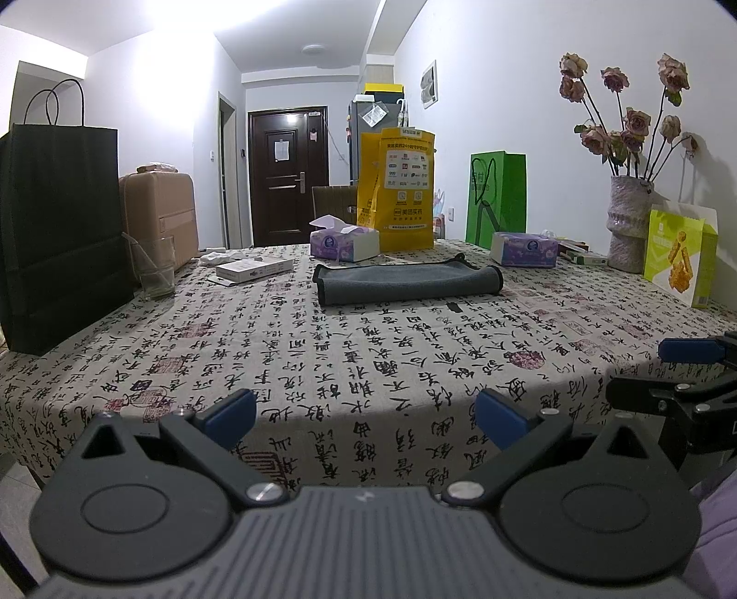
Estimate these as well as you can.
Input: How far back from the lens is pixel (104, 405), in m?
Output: 0.243 metres.
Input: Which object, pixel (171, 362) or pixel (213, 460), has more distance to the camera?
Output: Pixel (171, 362).
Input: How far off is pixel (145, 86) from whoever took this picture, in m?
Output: 1.946 metres.
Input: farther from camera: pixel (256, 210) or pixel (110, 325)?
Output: Pixel (256, 210).
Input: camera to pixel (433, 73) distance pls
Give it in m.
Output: 2.145 metres.
